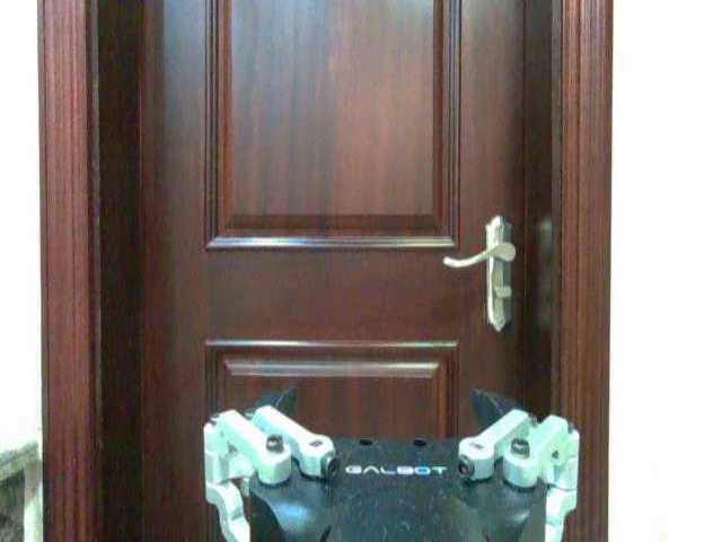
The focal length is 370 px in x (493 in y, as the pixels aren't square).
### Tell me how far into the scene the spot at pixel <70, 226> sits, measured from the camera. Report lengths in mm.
Maybe 539 millimeters.

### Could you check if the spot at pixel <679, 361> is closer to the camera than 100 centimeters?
yep

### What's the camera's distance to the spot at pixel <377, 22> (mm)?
It's about 648 millimeters away.

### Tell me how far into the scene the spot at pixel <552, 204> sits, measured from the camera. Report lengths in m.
Approximately 0.558 meters.

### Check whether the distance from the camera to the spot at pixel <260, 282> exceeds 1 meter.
nope

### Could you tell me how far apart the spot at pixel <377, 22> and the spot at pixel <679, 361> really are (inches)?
Close to 25.0 inches.

